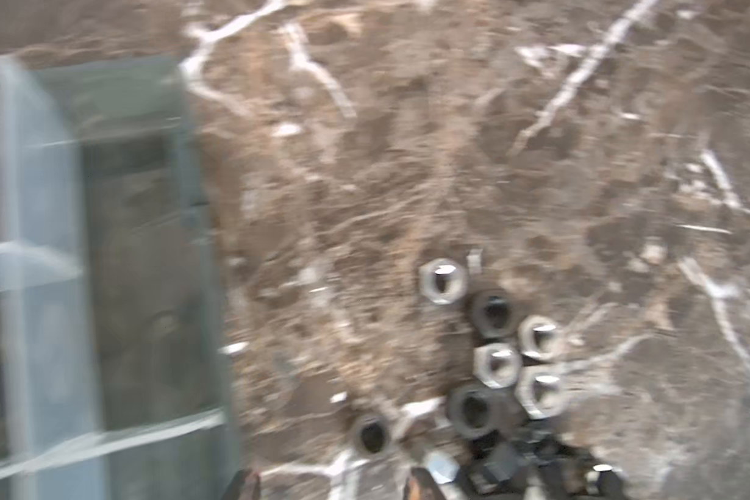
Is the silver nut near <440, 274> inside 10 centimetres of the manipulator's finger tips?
no
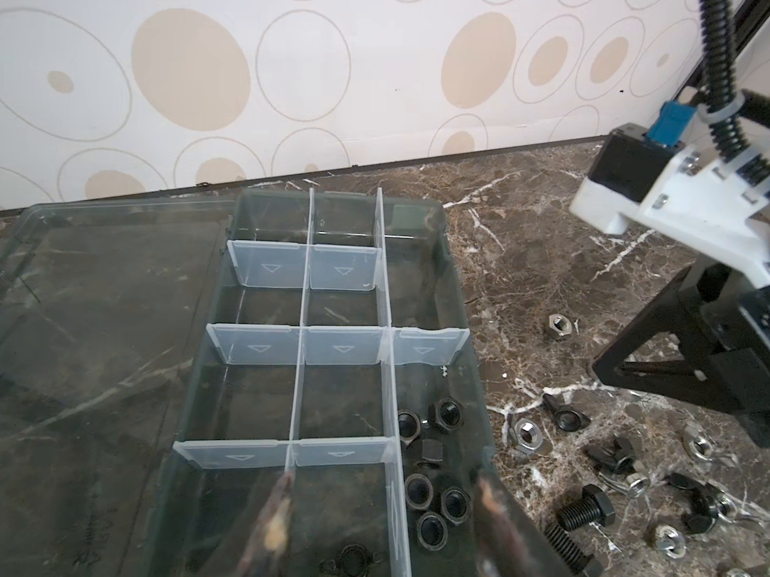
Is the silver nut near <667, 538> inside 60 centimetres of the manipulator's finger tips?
yes
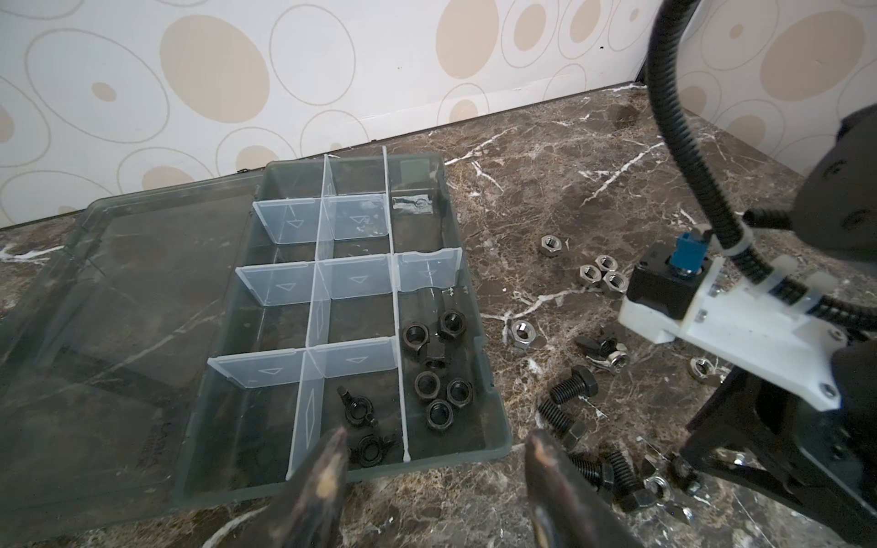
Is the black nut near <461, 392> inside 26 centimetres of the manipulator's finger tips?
yes
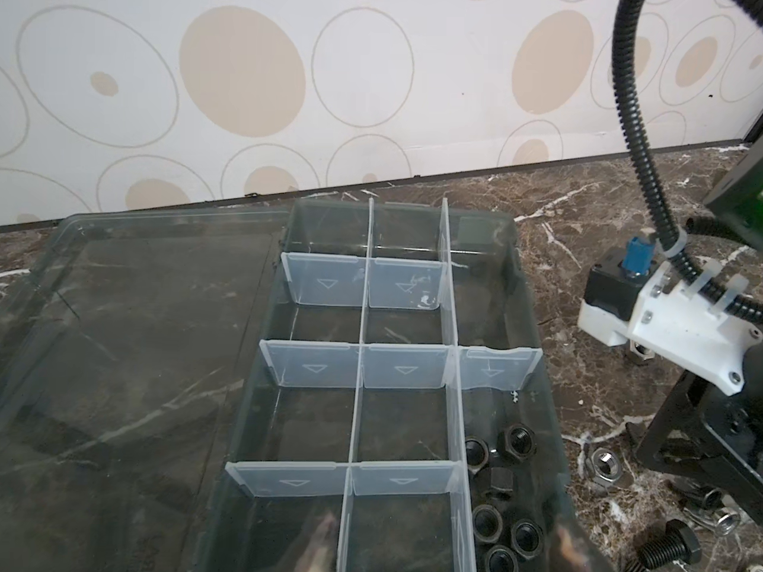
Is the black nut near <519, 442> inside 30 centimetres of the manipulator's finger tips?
yes
